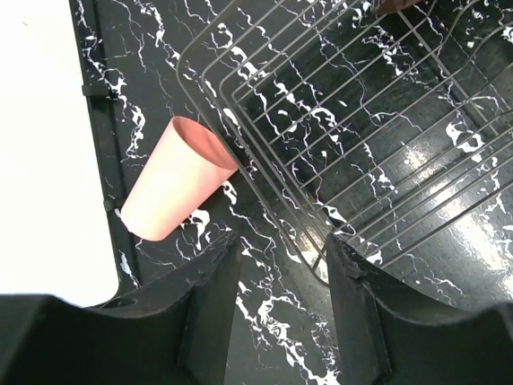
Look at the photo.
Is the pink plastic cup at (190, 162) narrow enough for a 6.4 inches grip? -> yes
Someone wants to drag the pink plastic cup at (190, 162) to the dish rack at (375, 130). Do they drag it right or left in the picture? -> right
